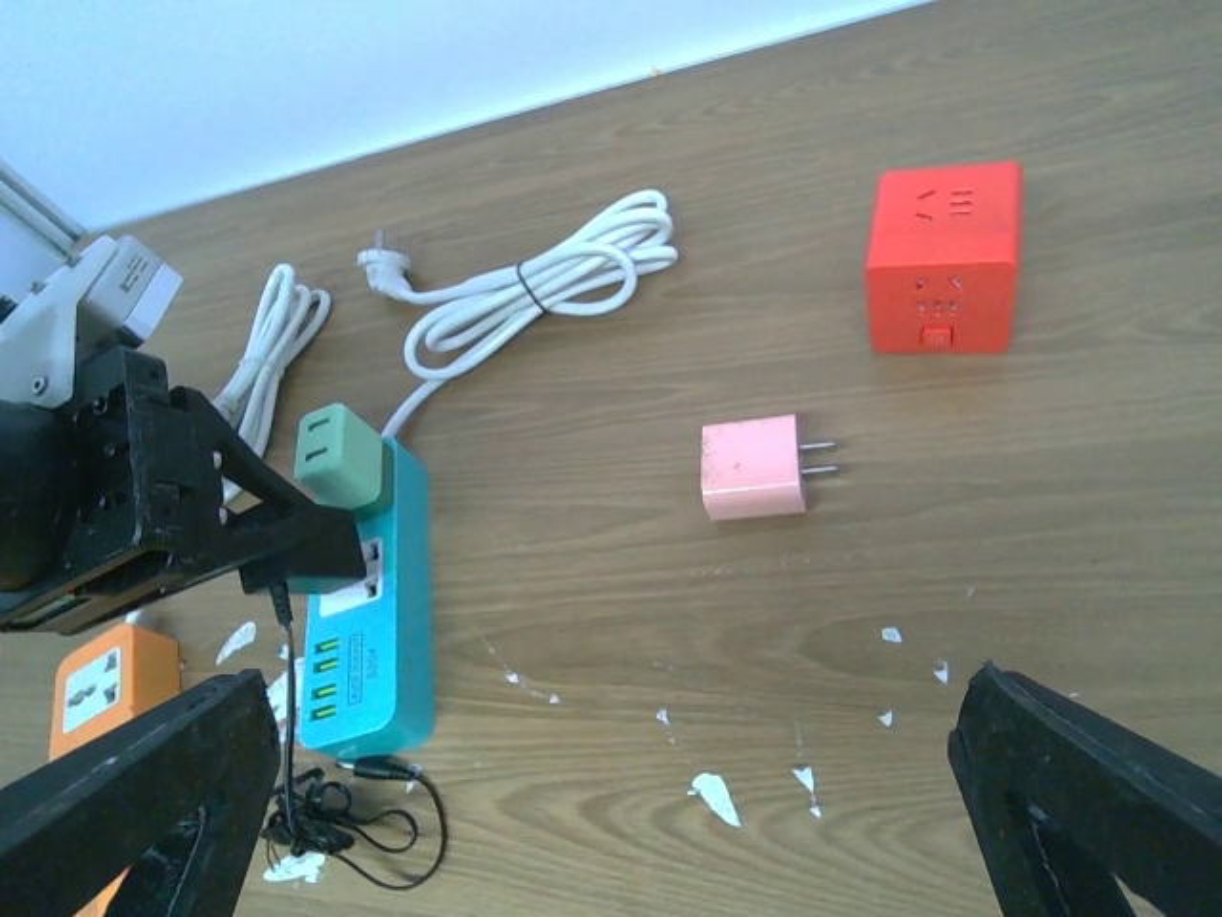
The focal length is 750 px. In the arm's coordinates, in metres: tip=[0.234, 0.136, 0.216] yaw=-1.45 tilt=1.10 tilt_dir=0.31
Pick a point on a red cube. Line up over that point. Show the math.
Red cube: pixel (948, 220)
Spot straight below the gripper: (824, 878)
Error right in the picture ≈ 0.098 m
Error up in the picture ≈ 0.233 m
Picture right, in the arm's axes = (cos(yaw), sin(yaw)) = (cos(-1.45), sin(-1.45)) = (0.121, -0.993)
Picture up, in the arm's axes = (-sin(yaw), cos(yaw)) = (0.993, 0.121)
Move = error right × picture right + error up × picture up = 0.098 × (0.121, -0.993) + 0.233 × (0.993, 0.121) = (0.243, -0.069) m
New position = tip + move = (0.234, 0.136) + (0.243, -0.069) = (0.477, 0.067) m
Distance to move = √(0.243² + (-0.069)²) = 0.253 m
Already lined up (within 0.02 m)? 0.253 ≥ 0.02, so no
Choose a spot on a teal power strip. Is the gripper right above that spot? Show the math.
Teal power strip: pixel (367, 669)
Spot straight below the gripper: (824, 878)
Error right in the picture ≈ -0.178 m
Error up in the picture ≈ 0.085 m
Picture right, in the arm's axes = (cos(yaw), sin(yaw)) = (cos(-1.45), sin(-1.45)) = (0.121, -0.993)
Picture up, in the arm's axes = (-sin(yaw), cos(yaw)) = (0.993, 0.121)
Move = error right × picture right + error up × picture up = -0.178 × (0.121, -0.993) + 0.085 × (0.993, 0.121) = (0.063, 0.187) m
New position = tip + move = (0.234, 0.136) + (0.063, 0.187) = (0.297, 0.323) m
Distance to move = √(0.063² + 0.187²) = 0.197 m
Lined up (within 0.02 m)? 0.197 ≥ 0.02, so no
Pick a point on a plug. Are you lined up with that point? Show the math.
Plug: pixel (753, 469)
Spot straight below the gripper: (824, 878)
Error right in the picture ≈ -0.002 m
Error up in the picture ≈ 0.151 m
Picture right, in the arm's axes = (cos(yaw), sin(yaw)) = (cos(-1.45), sin(-1.45)) = (0.121, -0.993)
Picture up, in the arm's axes = (-sin(yaw), cos(yaw)) = (0.993, 0.121)
Move = error right × picture right + error up × picture up = -0.002 × (0.121, -0.993) + 0.151 × (0.993, 0.121) = (0.150, 0.020) m
New position = tip + move = (0.234, 0.136) + (0.150, 0.020) = (0.384, 0.156) m
Distance to move = √(0.150² + 0.020²) = 0.151 m
Lined up (within 0.02 m)? 0.151 ≥ 0.02, so no
